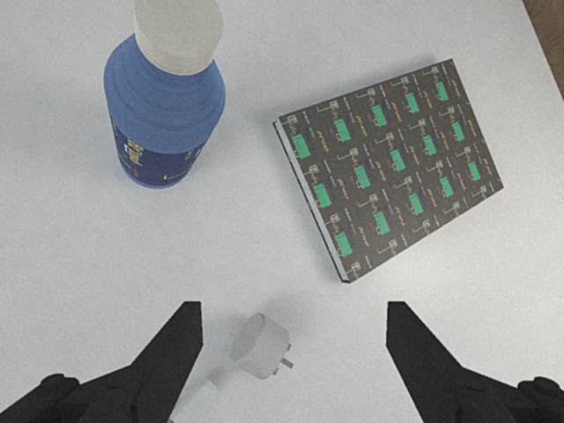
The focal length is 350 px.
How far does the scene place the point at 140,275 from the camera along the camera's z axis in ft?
0.902

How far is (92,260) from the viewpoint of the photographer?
0.263 m

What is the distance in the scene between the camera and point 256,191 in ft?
1.050

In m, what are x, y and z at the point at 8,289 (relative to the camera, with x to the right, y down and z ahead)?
(-0.191, 0.055, 0.242)

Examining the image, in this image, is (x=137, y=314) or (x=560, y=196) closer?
(x=137, y=314)

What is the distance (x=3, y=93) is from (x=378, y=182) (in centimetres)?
32.4

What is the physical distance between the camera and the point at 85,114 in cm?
27.3

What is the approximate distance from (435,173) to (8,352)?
41.3cm

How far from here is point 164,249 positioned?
28.4cm

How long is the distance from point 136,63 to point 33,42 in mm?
196

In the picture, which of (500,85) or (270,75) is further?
(500,85)

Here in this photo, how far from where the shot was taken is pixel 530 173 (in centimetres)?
47.6

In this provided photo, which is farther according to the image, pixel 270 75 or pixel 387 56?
pixel 387 56

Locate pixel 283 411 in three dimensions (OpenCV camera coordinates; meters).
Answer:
(0.001, 0.177, 0.306)

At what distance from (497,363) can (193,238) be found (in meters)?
0.386

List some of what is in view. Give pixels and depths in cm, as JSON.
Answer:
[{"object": "book", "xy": [389, 165], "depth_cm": 36.1}, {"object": "charger", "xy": [261, 347], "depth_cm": 26.3}, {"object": "bottle", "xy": [166, 89], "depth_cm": 14.1}]

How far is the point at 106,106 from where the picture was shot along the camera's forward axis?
0.279m

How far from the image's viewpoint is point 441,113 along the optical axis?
1.309 ft
